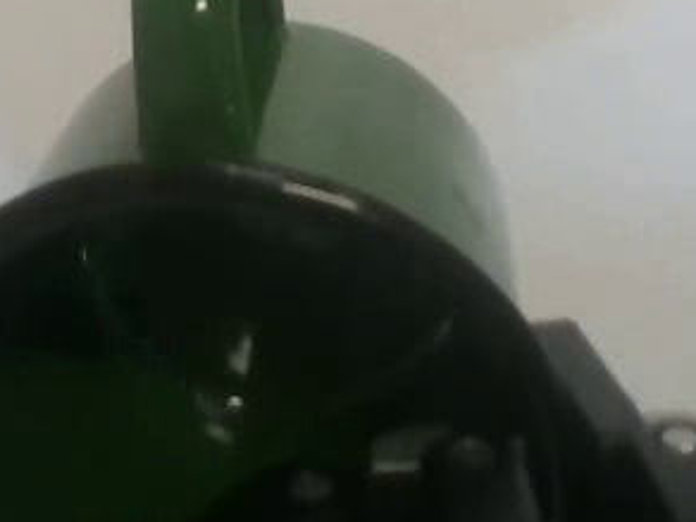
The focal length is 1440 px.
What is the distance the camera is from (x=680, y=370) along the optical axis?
1.038 feet

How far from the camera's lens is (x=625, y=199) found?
1.036ft

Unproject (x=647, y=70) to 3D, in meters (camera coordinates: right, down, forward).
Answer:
(0.065, -0.041, 0.315)

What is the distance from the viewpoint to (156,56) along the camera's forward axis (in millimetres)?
158

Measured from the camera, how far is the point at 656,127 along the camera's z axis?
12.39 inches

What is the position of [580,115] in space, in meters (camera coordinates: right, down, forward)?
(0.050, -0.032, 0.316)

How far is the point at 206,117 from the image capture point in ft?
0.515

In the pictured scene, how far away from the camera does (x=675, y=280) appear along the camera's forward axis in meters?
0.316

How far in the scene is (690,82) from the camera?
0.314 m

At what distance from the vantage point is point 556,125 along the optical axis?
31.6 cm

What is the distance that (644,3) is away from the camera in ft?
1.031
